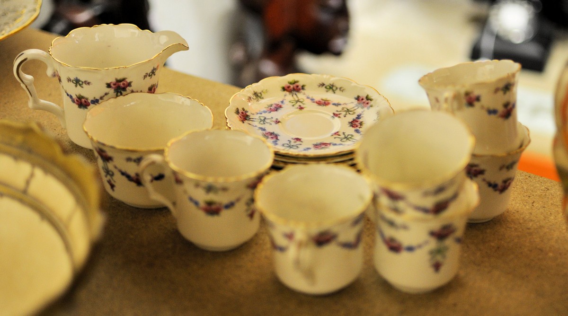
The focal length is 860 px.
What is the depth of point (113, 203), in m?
0.606
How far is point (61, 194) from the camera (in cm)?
50.7
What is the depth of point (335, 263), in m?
0.509
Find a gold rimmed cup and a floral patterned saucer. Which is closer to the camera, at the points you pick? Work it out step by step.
Gold rimmed cup: at (210, 185), depth ≈ 52.2 cm
Floral patterned saucer: at (306, 113), depth ≈ 65.5 cm
Comparison: 52.2 < 65.5
Closer: gold rimmed cup
